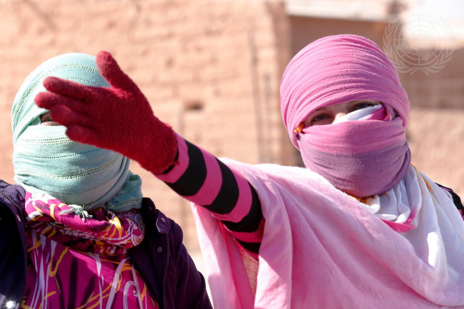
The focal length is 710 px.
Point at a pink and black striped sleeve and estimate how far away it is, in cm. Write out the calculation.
Pixel: (217, 193)
Endpoints: (178, 153), (262, 236)
Apparent span = √((262 - 178)² + (236 - 153)²) = 118 px
Actual span ≈ 16.7 cm
Depth = focal length · actual span / apparent span = 710 · 16.7 / 118 = 100.5 cm
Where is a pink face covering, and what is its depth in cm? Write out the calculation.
Pixel: (347, 140)
Endpoints: (320, 39), (376, 193)
Apparent span = √((376 - 320)² + (193 - 39)²) = 164 px
Actual span ≈ 29.0 cm
Depth = focal length · actual span / apparent span = 710 · 29.0 / 164 = 125.5 cm
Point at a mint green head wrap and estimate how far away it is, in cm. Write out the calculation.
Pixel: (67, 155)
Endpoints: (29, 74), (111, 210)
Apparent span = √((111 - 29)² + (210 - 74)²) = 159 px
Actual span ≈ 27.2 cm
Depth = focal length · actual span / apparent span = 710 · 27.2 / 159 = 121.5 cm
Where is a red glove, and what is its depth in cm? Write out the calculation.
Pixel: (111, 116)
Endpoints: (46, 78), (174, 153)
Apparent span = √((174 - 46)² + (153 - 78)²) = 148 px
Actual span ≈ 19.1 cm
Depth = focal length · actual span / apparent span = 710 · 19.1 / 148 = 91.6 cm
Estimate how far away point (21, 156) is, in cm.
121.0
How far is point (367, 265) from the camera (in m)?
1.175
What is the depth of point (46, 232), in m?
1.169
